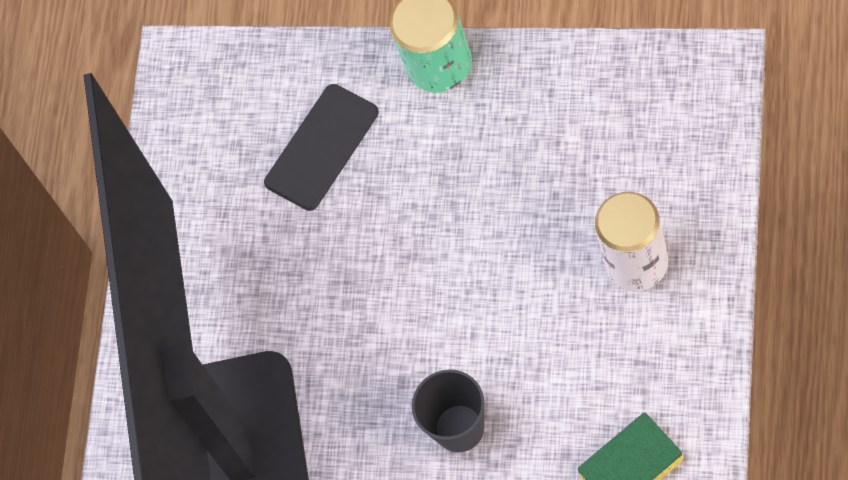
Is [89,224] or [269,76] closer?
[269,76]

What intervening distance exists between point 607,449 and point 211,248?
0.500 m

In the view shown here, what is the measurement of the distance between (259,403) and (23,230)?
749mm

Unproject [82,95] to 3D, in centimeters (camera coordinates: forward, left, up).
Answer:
(389.7, 49.0, 20.7)

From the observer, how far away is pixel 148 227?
2686mm

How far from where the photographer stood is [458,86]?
2.979m

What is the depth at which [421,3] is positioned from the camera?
2.900 m

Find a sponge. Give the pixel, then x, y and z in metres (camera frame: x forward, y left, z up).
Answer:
(634, 454), at (2.765, -0.214, -0.218)

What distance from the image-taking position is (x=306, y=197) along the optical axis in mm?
2949

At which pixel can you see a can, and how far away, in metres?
(631,241), 2.747 metres

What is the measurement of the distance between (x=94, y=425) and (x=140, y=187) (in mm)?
333

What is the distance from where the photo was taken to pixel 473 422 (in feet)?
9.275

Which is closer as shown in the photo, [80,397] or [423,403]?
[423,403]

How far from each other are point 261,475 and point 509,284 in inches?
13.01

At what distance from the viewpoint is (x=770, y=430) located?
3.549 m

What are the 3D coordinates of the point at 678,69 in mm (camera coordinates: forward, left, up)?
(2944, -276, 185)

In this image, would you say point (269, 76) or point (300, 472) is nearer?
point (300, 472)

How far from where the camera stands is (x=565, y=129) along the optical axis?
9.643ft

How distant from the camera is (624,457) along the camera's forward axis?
2.766 meters
